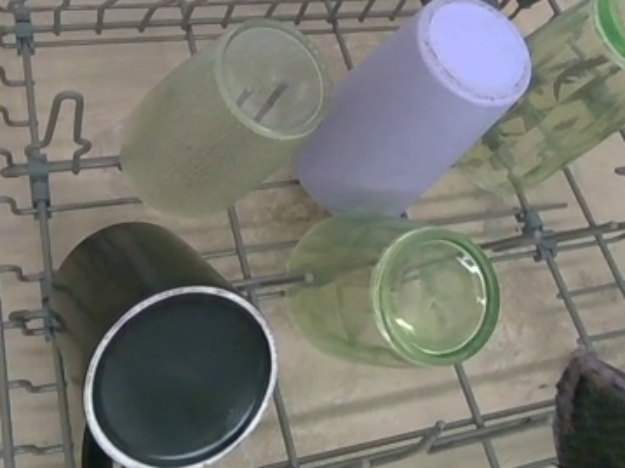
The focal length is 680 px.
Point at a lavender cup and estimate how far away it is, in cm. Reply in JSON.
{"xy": [415, 108], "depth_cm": 31.9}
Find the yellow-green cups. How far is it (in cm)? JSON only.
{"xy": [394, 291], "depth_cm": 30.4}
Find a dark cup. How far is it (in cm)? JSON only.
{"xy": [180, 378], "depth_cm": 26.8}
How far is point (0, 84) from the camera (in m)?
0.451
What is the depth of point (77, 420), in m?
0.359
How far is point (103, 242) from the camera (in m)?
0.324
